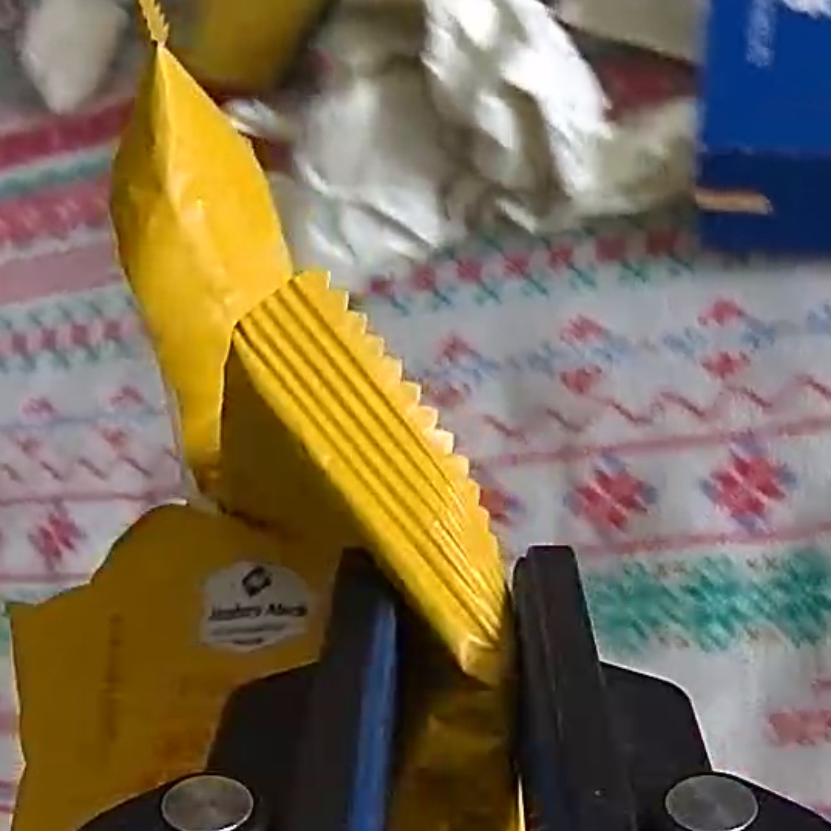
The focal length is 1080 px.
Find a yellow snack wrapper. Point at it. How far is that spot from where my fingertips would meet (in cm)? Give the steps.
Where the fingertips would meet: pixel (468, 556), depth ≈ 12.9 cm
Yellow snack wrapper: pixel (192, 212), depth ≈ 12.1 cm
Ahead = object depth − fingertip depth = 12.1 − 12.9 = -0.8 cm
Right of the fingertips ≈ -3.2 cm
Down from the fingertips ≈ -4.2 cm
Distance = √(ahead² + right² + down²) = √((-0.8)² + (-3.2)² + (-4.2)²) = 5.3 cm
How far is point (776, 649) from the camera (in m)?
0.195
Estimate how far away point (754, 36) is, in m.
0.222
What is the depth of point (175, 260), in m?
0.121
